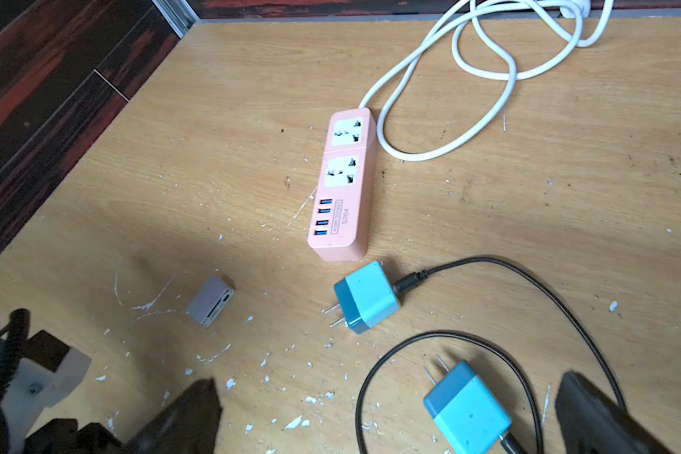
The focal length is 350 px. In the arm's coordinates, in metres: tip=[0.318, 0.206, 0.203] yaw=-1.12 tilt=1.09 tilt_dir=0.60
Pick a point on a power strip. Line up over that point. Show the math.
Power strip: pixel (344, 187)
Going straight down, the gripper lands at: (453, 432)
Gap right in the picture ≈ -0.084 m
Gap up in the picture ≈ 0.192 m
Picture right, in the arm's axes = (cos(yaw), sin(yaw)) = (cos(-1.12), sin(-1.12)) = (0.436, -0.900)
Picture up, in the arm's axes = (-sin(yaw), cos(yaw)) = (0.900, 0.436)
Move = gap right × picture right + gap up × picture up = -0.084 × (0.436, -0.900) + 0.192 × (0.900, 0.436) = (0.136, 0.159) m
Target = tip + move = (0.318, 0.206) + (0.136, 0.159) = (0.454, 0.365) m
Length of the move = √(0.136² + 0.159²) = 0.209 m
Lined up to begin with (within 0.02 m)? 0.209 ≥ 0.02, so no
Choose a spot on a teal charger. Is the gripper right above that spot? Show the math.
Teal charger: pixel (467, 421)
Going straight down, the gripper lands at: (453, 432)
Gap right in the picture ≈ 0.010 m
Gap up in the picture ≈ 0.006 m
Picture right, in the arm's axes = (cos(yaw), sin(yaw)) = (cos(-1.12), sin(-1.12)) = (0.436, -0.900)
Picture up, in the arm's axes = (-sin(yaw), cos(yaw)) = (0.900, 0.436)
Move = gap right × picture right + gap up × picture up = 0.010 × (0.436, -0.900) + 0.006 × (0.900, 0.436) = (0.010, -0.006) m
Target = tip + move = (0.318, 0.206) + (0.010, -0.006) = (0.328, 0.200) m
Length of the move = √(0.010² + (-0.006)²) = 0.012 m
Lined up (within 0.02 m)? 0.012 < 0.02, so yes
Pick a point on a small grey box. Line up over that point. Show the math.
Small grey box: pixel (210, 300)
Going straight down, the gripper lands at: (453, 432)
Gap right in the picture ≈ -0.231 m
Gap up in the picture ≈ 0.106 m
Picture right, in the arm's axes = (cos(yaw), sin(yaw)) = (cos(-1.12), sin(-1.12)) = (0.436, -0.900)
Picture up, in the arm's axes = (-sin(yaw), cos(yaw)) = (0.900, 0.436)
Move = gap right × picture right + gap up × picture up = -0.231 × (0.436, -0.900) + 0.106 × (0.900, 0.436) = (-0.005, 0.254) m
Target = tip + move = (0.318, 0.206) + (-0.005, 0.254) = (0.313, 0.460) m
Length of the move = √((-0.005)² + 0.254²) = 0.254 m
Lined up to begin with (within 0.02 m)? 0.254 ≥ 0.02, so no
